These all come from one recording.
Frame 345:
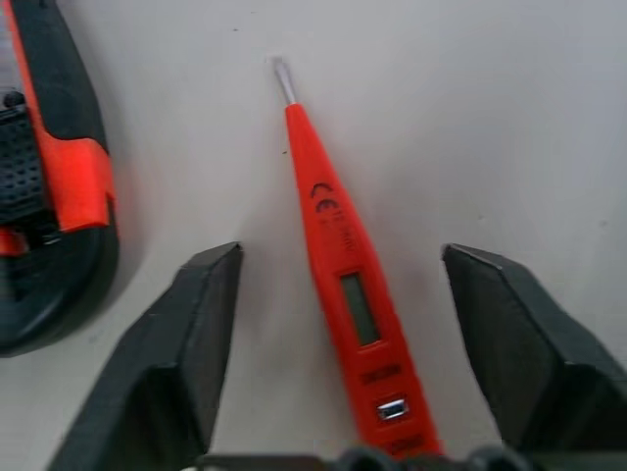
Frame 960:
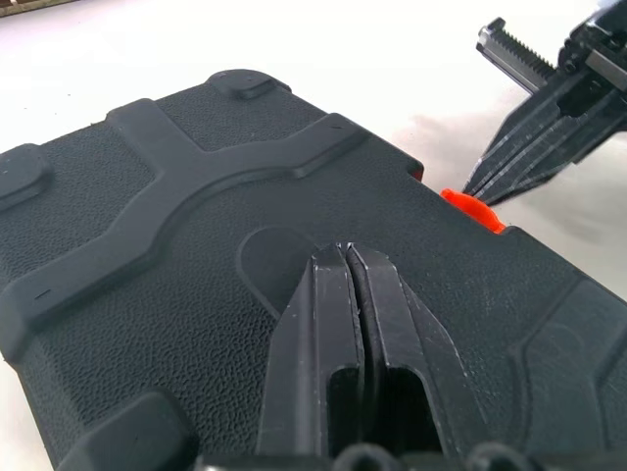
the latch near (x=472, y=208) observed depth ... 0.145 m
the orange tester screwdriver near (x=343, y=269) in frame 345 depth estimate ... 0.096 m
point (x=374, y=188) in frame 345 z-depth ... 0.108 m
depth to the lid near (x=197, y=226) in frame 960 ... 0.126 m
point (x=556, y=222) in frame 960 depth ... 0.198 m
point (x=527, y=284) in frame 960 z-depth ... 0.118 m
